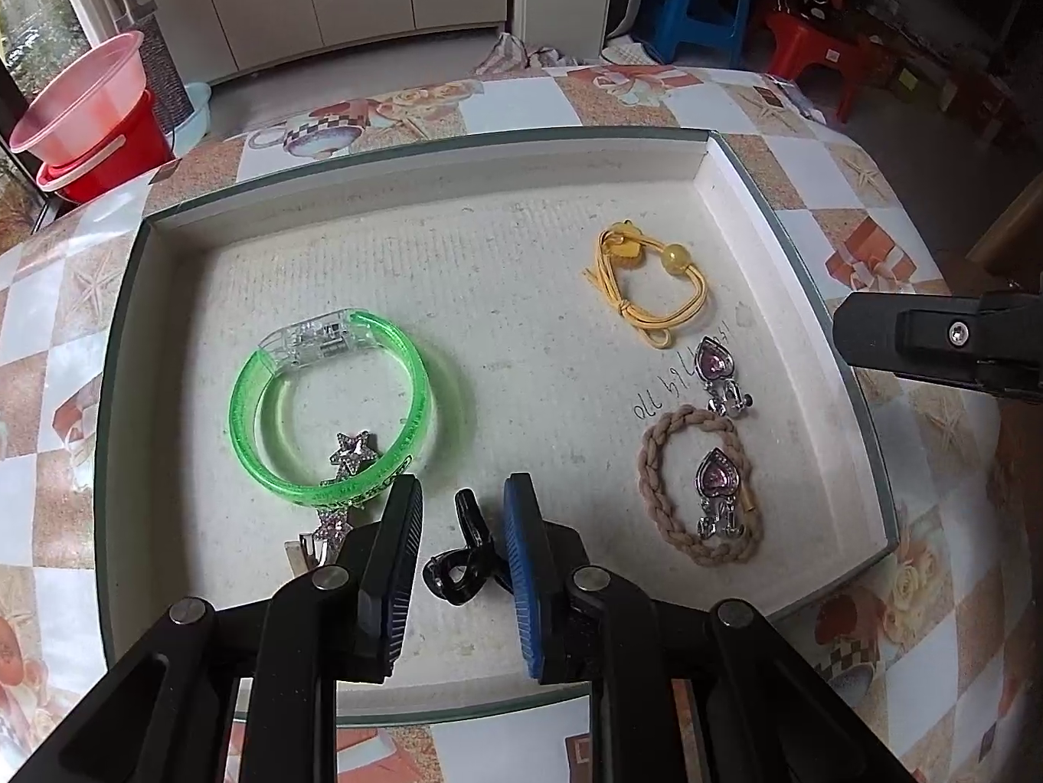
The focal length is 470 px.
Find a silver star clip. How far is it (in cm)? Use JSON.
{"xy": [352, 453], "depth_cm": 16.3}
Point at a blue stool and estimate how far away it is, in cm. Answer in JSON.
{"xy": [697, 5], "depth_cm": 106.1}
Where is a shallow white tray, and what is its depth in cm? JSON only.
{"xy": [429, 151], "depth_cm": 19.4}
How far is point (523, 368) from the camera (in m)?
0.180
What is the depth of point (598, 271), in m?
0.189
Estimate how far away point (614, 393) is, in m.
0.174
